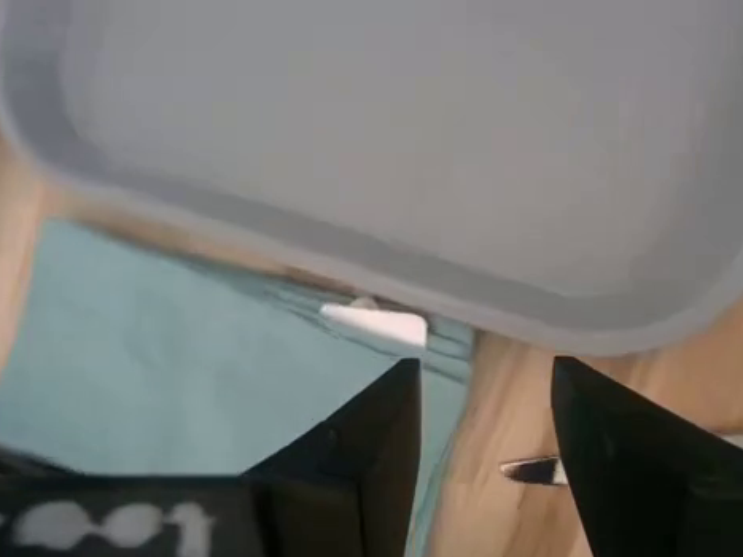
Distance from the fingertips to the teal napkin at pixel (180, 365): nineteen centimetres.
